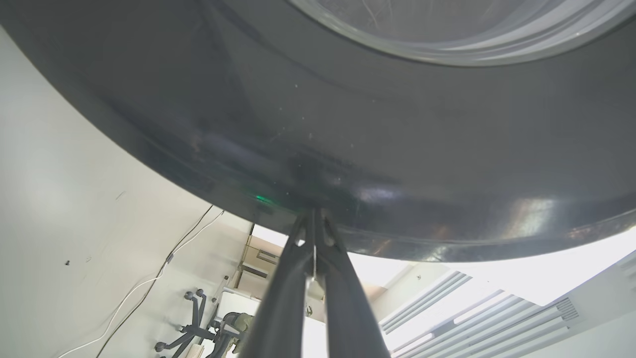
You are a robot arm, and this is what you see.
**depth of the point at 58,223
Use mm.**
around 400 mm

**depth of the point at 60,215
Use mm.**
around 400 mm

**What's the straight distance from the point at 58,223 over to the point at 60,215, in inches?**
around 0.6 in

